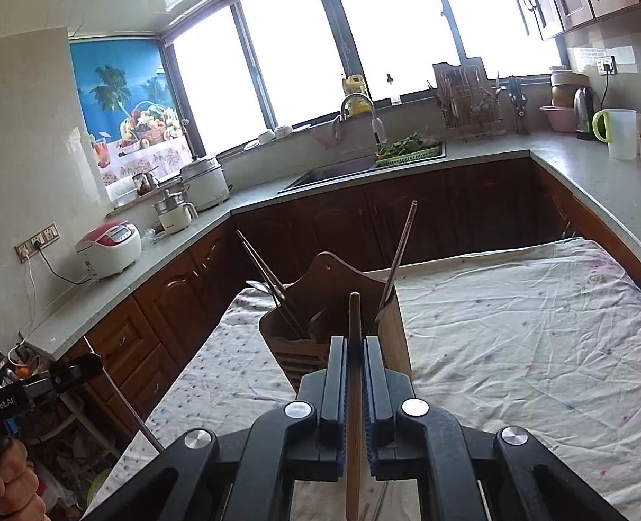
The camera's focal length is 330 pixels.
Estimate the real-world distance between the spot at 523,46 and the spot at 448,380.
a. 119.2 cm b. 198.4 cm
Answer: b. 198.4 cm
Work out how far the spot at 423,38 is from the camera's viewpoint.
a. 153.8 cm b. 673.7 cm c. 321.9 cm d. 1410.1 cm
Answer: a. 153.8 cm
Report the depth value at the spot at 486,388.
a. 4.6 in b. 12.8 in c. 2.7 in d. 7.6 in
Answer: b. 12.8 in
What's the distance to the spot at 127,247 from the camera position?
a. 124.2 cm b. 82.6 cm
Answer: a. 124.2 cm
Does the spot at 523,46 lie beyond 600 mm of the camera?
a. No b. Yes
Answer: b. Yes
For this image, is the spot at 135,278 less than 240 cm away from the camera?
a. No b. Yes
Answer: b. Yes
